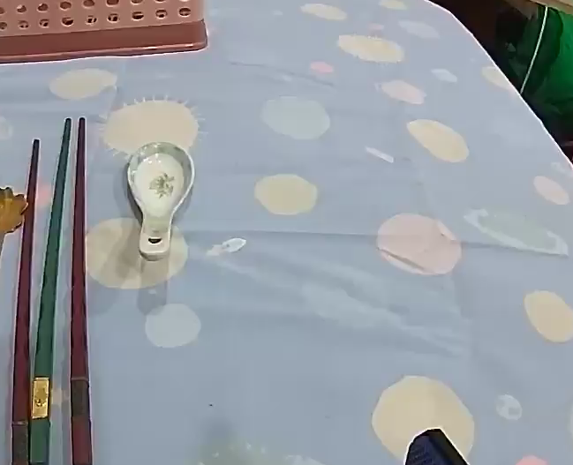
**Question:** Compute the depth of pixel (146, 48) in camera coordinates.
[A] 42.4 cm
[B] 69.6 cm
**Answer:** [A]

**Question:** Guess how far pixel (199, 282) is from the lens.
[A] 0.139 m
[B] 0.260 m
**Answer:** [B]

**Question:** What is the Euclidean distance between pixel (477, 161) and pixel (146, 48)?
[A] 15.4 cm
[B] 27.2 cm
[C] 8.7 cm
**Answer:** [B]

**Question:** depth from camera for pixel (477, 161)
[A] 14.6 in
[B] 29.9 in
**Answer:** [A]

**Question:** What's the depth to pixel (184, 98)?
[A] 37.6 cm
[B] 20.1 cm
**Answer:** [A]

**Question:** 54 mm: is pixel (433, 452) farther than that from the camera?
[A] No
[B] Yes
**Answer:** [B]

